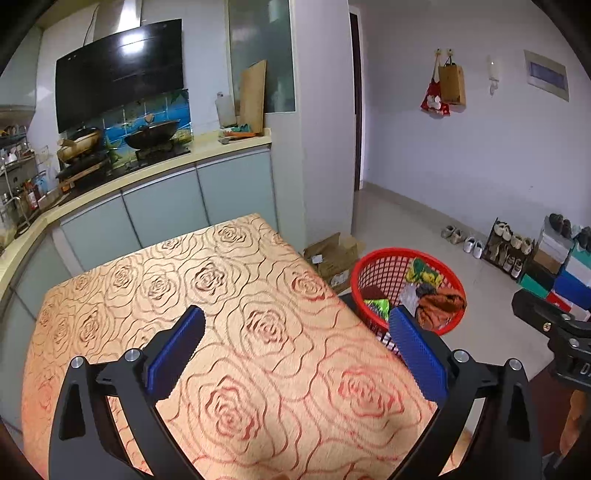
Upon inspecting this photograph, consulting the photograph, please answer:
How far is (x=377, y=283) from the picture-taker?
443mm

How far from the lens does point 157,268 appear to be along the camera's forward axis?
1.295 feet

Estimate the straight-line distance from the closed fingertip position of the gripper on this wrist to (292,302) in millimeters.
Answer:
193

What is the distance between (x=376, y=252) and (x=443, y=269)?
13.9 centimetres

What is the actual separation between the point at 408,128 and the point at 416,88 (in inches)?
15.94

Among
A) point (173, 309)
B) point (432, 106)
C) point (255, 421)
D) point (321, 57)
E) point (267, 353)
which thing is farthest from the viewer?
point (432, 106)

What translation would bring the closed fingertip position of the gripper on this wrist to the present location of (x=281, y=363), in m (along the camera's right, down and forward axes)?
(-0.016, 0.102, 0.110)

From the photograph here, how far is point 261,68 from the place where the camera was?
0.85 meters

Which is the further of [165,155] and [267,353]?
[165,155]

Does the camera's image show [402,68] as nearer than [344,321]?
No

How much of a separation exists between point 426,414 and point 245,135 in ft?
3.92

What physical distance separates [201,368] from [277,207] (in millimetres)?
1073

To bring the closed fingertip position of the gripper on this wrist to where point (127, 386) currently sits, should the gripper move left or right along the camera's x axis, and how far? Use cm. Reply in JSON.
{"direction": "left", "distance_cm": 5.2}

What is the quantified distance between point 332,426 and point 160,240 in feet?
3.44

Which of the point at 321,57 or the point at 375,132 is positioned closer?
the point at 321,57

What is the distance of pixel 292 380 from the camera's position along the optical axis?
222 mm

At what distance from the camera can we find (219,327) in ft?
0.93

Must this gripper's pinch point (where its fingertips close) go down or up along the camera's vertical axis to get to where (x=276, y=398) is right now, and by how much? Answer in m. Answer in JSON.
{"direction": "down", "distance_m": 0.129}

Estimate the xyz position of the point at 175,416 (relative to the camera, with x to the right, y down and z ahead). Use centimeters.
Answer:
(-13.3, 19.1, 17.4)

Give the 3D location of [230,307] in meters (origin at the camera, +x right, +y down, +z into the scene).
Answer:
(-0.094, 0.090, 0.314)

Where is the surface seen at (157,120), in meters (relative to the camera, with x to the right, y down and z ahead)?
(-0.864, -0.787, 1.081)

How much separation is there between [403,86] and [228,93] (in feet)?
4.86

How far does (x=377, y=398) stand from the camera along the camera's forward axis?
0.632 feet

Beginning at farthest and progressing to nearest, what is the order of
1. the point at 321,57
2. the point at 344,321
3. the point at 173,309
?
1. the point at 321,57
2. the point at 173,309
3. the point at 344,321

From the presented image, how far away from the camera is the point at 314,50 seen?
656 millimetres

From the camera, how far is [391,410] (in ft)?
0.58

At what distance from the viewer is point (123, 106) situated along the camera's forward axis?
88.8cm
